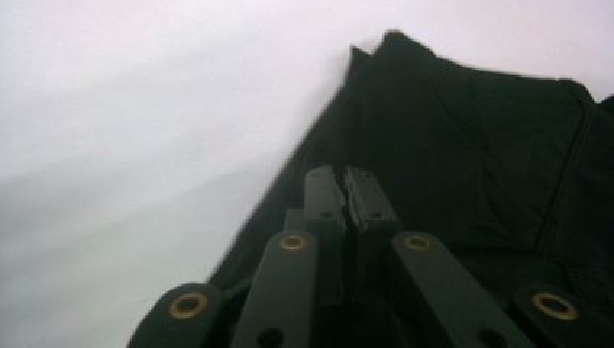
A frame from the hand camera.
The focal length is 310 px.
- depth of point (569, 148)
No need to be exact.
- 17 cm.
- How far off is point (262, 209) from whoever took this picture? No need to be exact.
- 12 cm.
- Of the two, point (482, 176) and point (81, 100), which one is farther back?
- Point (482, 176).
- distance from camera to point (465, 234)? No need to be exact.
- 13 cm.
